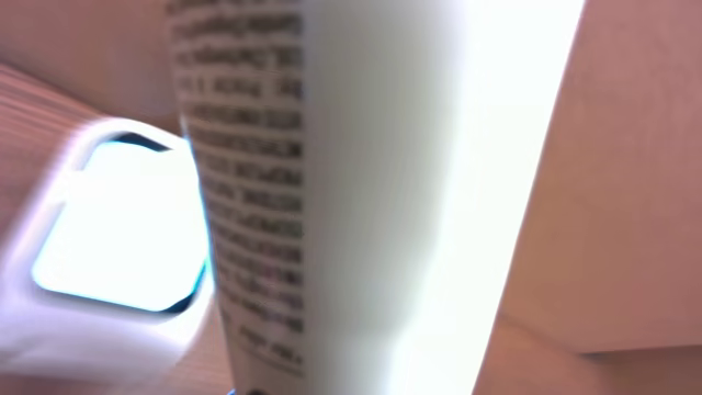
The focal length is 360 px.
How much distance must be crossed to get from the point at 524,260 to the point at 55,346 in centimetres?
41.6

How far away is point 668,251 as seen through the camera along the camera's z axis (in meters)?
0.36

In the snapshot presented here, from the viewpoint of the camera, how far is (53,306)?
0.16m

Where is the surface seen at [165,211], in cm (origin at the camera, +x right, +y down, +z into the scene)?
(-9.8, 0.8, 19.1)

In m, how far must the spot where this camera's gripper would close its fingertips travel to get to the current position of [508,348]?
0.46

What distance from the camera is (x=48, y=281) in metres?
0.16

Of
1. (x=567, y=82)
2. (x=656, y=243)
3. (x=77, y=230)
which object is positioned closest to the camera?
(x=77, y=230)

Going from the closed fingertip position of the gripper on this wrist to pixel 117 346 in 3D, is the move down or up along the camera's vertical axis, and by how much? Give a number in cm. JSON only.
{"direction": "down", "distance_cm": 4.4}

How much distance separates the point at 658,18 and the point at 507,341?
40.3cm

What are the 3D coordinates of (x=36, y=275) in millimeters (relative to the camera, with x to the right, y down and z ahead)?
(-140, 36, 159)

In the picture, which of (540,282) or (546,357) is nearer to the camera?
(540,282)

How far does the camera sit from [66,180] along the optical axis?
169mm

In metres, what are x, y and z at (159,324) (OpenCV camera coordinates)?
(-0.098, 0.067, 0.184)

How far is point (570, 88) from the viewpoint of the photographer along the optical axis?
0.746 feet

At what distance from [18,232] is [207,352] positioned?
13.7cm

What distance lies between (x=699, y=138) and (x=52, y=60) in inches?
17.78

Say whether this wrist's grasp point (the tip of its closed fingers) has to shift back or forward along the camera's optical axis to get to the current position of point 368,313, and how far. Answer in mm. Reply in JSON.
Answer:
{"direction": "back", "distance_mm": 39}

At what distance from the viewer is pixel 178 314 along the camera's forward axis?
0.619 ft

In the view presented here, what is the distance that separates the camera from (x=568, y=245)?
1.224 feet

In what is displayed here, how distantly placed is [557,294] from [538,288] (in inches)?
1.27

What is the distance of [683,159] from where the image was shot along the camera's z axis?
263mm

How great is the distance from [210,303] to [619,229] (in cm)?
37.3

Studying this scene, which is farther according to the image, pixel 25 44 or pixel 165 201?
pixel 25 44

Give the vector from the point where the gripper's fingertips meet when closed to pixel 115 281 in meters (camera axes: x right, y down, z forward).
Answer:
(-0.115, 0.008, 0.080)

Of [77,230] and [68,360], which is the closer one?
[77,230]

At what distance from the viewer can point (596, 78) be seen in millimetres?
220

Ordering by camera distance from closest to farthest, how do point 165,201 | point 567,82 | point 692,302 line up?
point 165,201
point 567,82
point 692,302
